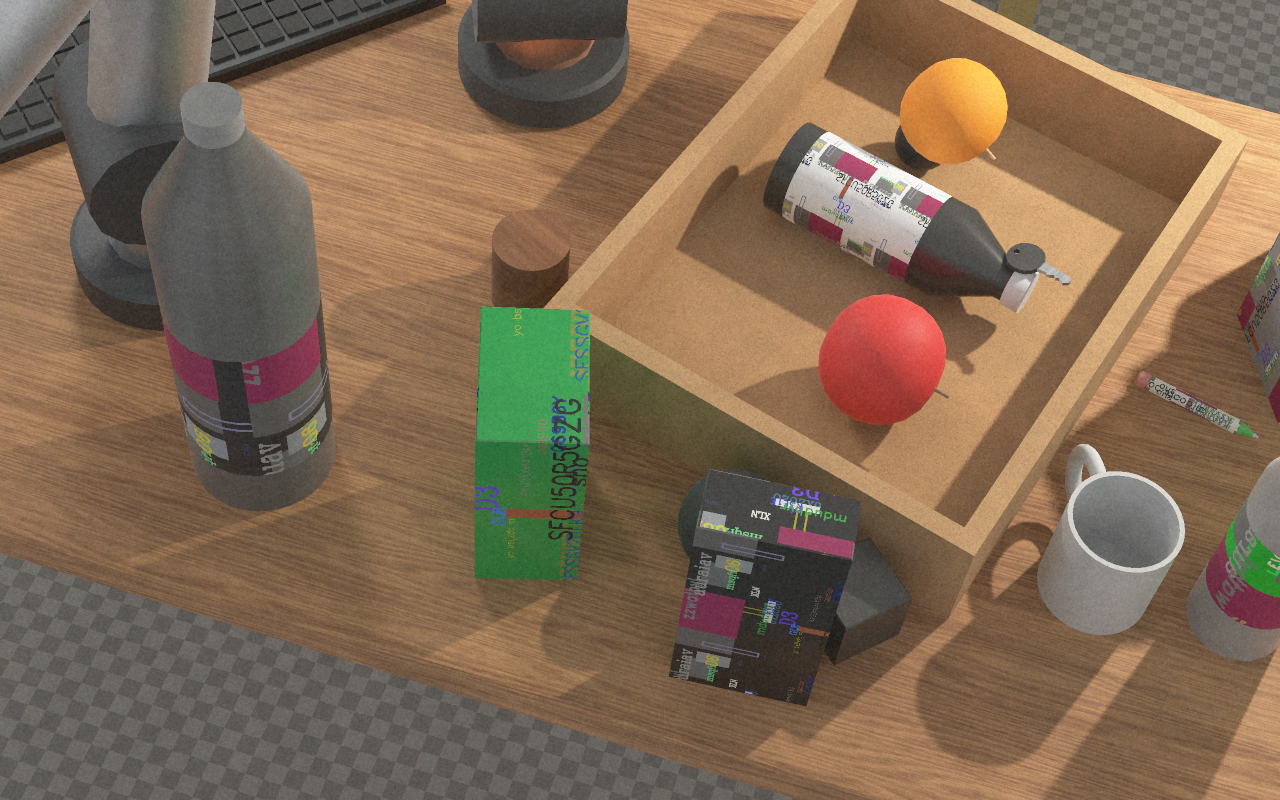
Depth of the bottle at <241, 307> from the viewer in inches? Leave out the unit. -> 41
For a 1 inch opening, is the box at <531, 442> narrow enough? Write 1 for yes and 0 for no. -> 0
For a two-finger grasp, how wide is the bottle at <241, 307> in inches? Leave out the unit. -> 3
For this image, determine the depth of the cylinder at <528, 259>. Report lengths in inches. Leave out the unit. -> 50
